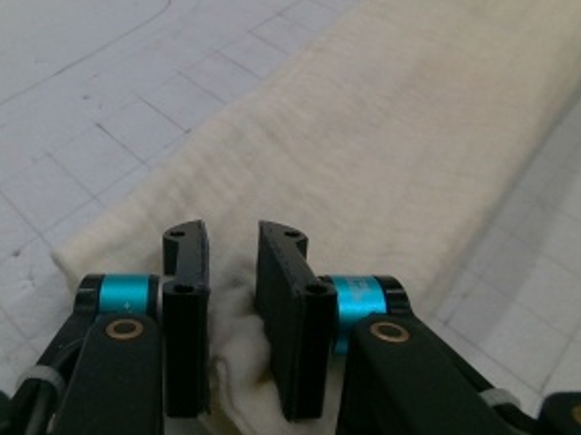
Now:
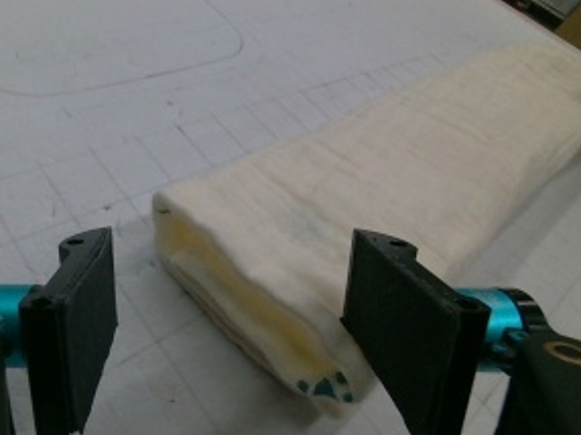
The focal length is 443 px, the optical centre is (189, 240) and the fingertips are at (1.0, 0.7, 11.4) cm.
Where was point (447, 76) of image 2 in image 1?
out of view
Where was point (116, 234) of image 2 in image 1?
[29, 284]
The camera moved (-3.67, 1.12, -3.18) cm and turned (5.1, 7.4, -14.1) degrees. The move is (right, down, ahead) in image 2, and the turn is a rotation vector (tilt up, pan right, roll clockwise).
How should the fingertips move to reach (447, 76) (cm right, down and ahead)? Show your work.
In image 1: out of view, so can't triangulate
Depth ~ 22.4 cm
Right of the camera ~ 13.2 cm
Down from the camera ~ -8.4 cm
Offset = (right, down, depth) - fingertips = (13.2, -8.4, 22.4) - (1.0, 0.7, 11.4) = (12.2, -9.1, 11.0) cm
Between the fingers? no
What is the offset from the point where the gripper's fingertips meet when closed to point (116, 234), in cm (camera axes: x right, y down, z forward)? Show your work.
In image 1: (29, 284)
Lens distortion: small
Corrected for the turn = (29, 284) rotated by (-5.1, -7.4, 14.1) degrees = (-52, 277)
Parallax in x = -52 - 116 = -168 px
Pixels from centre = -52 - 189 = -241 px
Depth = (focal length * move right - pixels from centre * move ahead) / parallax = (443 * (-3.67) - (-241) * (-3.18)) / (-168) = (-1625.81 - 766.38) / (-168) = -2392.19 / (-168) = 14.2 cm
Right of the camera = (x - centre x) * depth / focal length = (116 - 189) * 14.2 / 443 = -2.3 cm
Down from the camera = (y - centre y) * depth / focal length = (234 - 240) * 14.2 / 443 = -0.2 cm
Offset = (right, down, depth) - fingertips = (-2.3, -0.2, 14.2) - (1.0, 0.7, 11.4) = (-3.3, -0.9, 2.8) cm
Between the fingers? no
